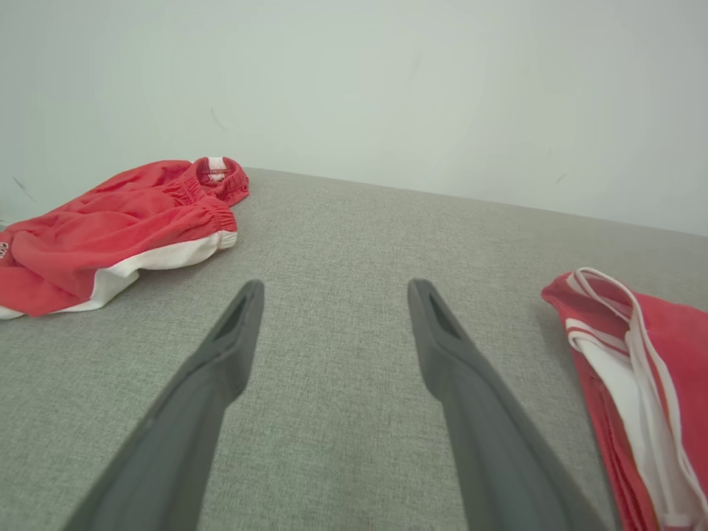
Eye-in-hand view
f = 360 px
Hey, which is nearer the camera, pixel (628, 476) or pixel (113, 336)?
pixel (628, 476)
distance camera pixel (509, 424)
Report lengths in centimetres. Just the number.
6.4
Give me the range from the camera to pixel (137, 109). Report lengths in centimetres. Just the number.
60.9
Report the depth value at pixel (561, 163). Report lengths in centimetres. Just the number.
59.7
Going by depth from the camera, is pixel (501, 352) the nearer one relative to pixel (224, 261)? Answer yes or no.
yes
